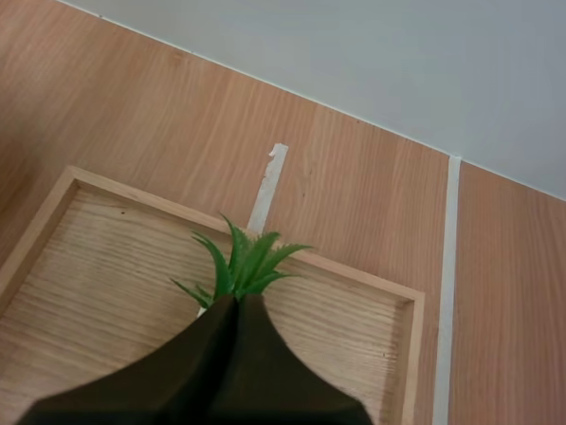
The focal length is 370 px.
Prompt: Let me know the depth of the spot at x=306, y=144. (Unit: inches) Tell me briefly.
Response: The spot at x=306, y=144 appears at a camera distance of 12.6 in.

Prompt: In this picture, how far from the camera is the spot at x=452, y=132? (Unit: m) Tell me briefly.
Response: The distance between the lens and the spot at x=452, y=132 is 0.332 m.

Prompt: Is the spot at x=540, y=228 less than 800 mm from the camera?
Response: Yes.

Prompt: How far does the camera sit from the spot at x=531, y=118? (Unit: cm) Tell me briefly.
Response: Seen from the camera, the spot at x=531, y=118 lies at a depth of 29.3 cm.

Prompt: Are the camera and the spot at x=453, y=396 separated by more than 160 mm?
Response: Yes.

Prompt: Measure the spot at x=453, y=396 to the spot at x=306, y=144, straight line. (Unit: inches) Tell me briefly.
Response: The spot at x=453, y=396 and the spot at x=306, y=144 sit about 8.9 in from each other.

